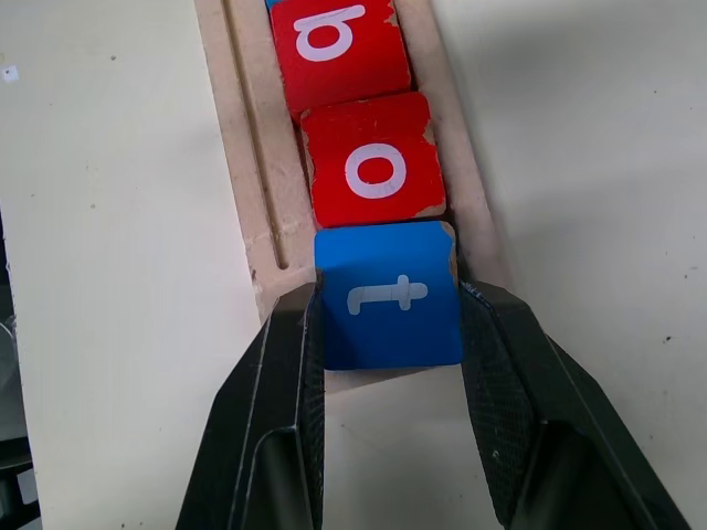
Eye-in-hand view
Is the surface at (563,402) located more distant from the camera compared to the surface at (623,293)? Yes or no? Answer: no
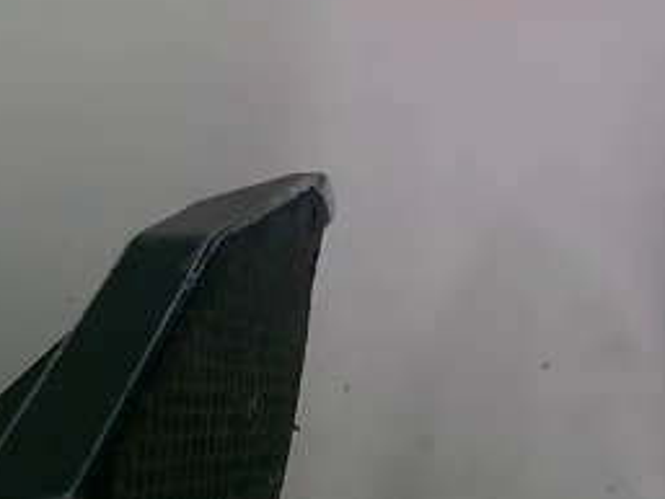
Is the surface at (650,373) located more distant from the camera compared to the surface at (655,107)? Yes or no? Answer: no
